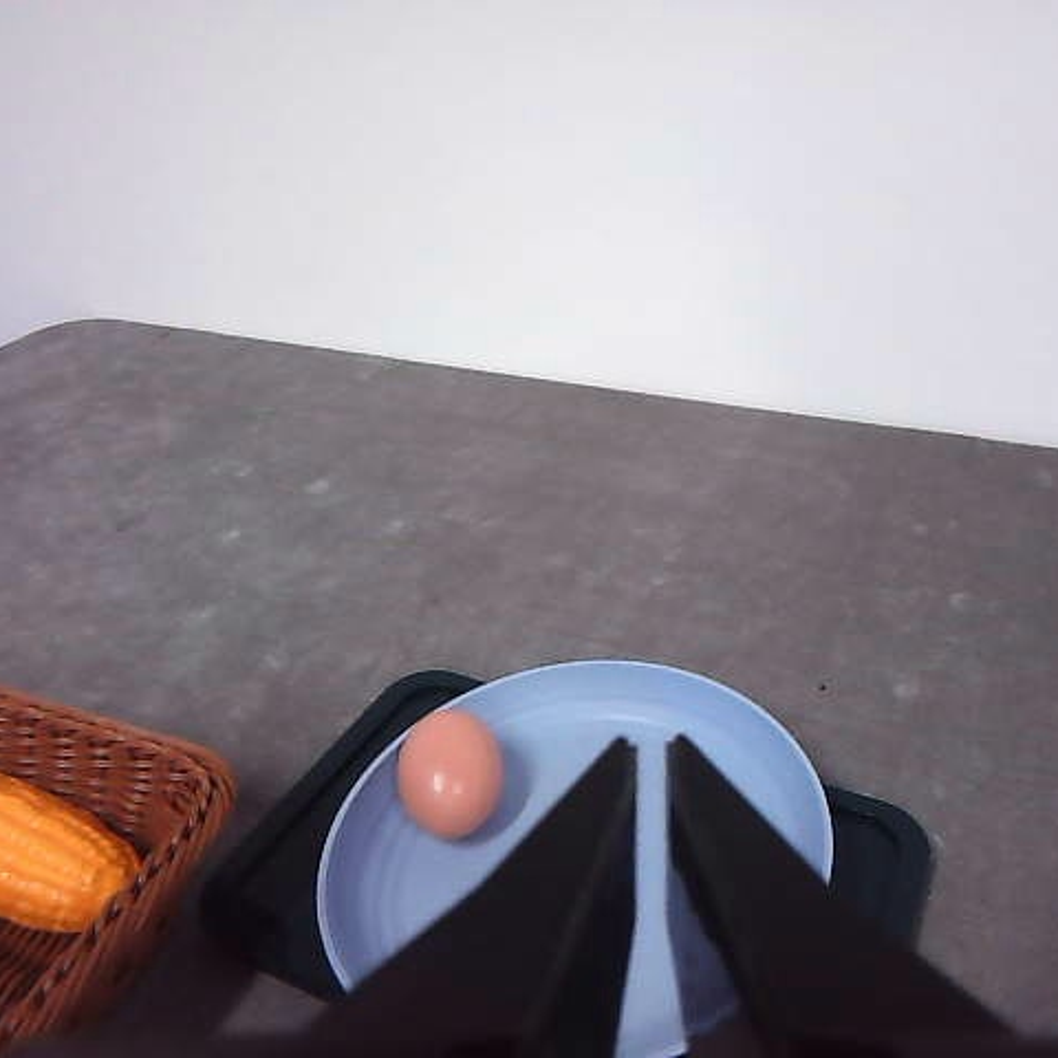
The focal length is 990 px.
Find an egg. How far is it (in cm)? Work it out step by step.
Pixel: (448, 772)
Opposite edges: (450, 710), (450, 838)
Size in pixels = 838 - 710 = 128 px
Real size ≈ 5.2 cm
Distance from the camera = focal length · real size / size in pixels = 990 · 5.2 / 128 = 40.2 cm
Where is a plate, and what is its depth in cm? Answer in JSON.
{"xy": [761, 772], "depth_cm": 43.0}
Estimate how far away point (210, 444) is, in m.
0.745
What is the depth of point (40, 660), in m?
0.542
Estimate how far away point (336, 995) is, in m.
0.370
